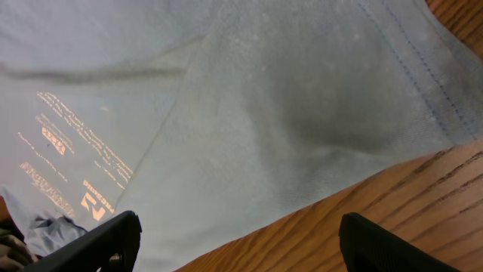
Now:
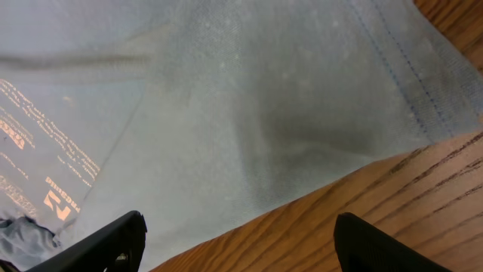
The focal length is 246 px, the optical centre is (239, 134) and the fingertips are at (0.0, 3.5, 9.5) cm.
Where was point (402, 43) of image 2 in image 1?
[422, 51]
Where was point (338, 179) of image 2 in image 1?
[361, 180]
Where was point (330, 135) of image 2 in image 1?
[353, 139]
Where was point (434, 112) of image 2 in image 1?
[455, 116]
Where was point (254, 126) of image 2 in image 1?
[279, 132]
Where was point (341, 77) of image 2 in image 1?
[363, 85]
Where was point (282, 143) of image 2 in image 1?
[306, 147]
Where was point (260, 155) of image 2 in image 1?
[285, 158]
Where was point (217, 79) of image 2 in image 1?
[245, 89]
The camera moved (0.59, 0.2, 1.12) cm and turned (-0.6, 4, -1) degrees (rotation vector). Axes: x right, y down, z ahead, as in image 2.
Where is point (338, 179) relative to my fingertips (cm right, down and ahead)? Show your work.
In image 1: (361, 180)
Lens distortion: small
Without the rotation = (361, 180) rotated by (0.6, -4, 1) degrees = (339, 178)
Shift in x = 339 − 338 = 1 px, too small to triangulate
Depth ≈ 13.7 cm
Right of the camera = (x − centre x) × depth / focal length = (338 − 239) × 13.7 / 246 = 5.5 cm
Down from the camera = (y − centre y) × depth / focal length = (179 − 134) × 13.7 / 246 = 2.5 cm
From the fingertips = (right, down, depth) − fingertips = (5.5, 2.5, 13.7) − (0.0, 3.5, 9.5) = (5.5, -1.0, 4.2) cm
Would closing now pinch that exact spot? no
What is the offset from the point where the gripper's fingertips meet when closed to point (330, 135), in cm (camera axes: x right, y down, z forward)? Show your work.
In image 1: (353, 139)
Lens distortion: small
Without the rotation = (353, 139) rotated by (0.6, -4, 1) degrees = (333, 138)
Shift in x = 333 − 330 = 3 px, too small to triangulate
Depth ≈ 12.8 cm
Right of the camera = (x − centre x) × depth / focal length = (330 − 239) × 12.8 / 246 = 4.7 cm
Down from the camera = (y − centre y) × depth / focal length = (135 − 134) × 12.8 / 246 = 0.1 cm
From the fingertips = (right, down, depth) − fingertips = (4.7, 0.1, 12.8) − (0.0, 3.5, 9.5) = (4.7, -3.4, 3.3) cm
Would closing now pinch that exact spot? no
